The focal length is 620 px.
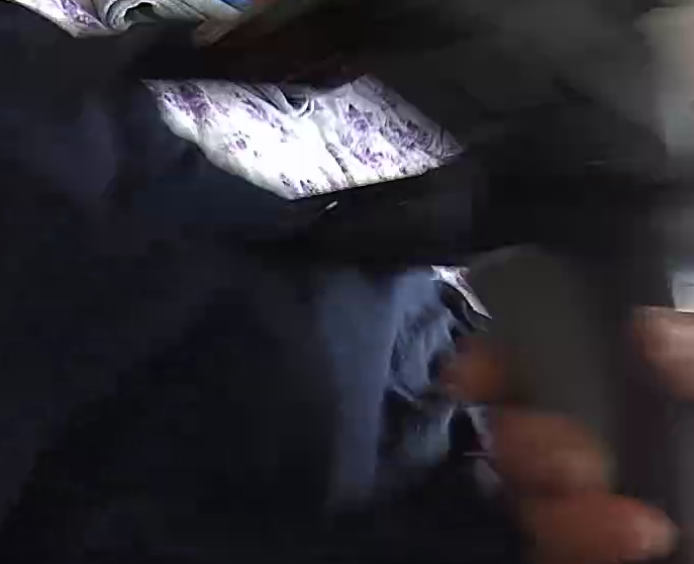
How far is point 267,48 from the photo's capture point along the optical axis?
10.7 cm

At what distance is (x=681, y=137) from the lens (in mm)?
119

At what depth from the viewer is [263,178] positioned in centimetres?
36.6

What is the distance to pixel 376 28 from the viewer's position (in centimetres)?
10.3

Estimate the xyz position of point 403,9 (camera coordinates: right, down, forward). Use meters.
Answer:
(0.011, -0.047, 0.100)

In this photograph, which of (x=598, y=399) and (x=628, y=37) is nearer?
(x=628, y=37)

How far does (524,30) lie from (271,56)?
1.80 inches

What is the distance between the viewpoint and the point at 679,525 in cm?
12.4

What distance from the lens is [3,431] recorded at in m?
0.106

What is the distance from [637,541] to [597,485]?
1.6cm

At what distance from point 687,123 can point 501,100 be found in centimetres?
4.4

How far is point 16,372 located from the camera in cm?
11.4

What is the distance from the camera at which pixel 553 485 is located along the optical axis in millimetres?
132

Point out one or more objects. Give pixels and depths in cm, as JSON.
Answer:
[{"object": "folded dark pants", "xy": [83, 367], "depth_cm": 12.6}]

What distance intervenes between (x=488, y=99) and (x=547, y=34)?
0.019 metres

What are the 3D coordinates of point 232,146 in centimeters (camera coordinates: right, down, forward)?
(-6.6, -8.3, 36.5)
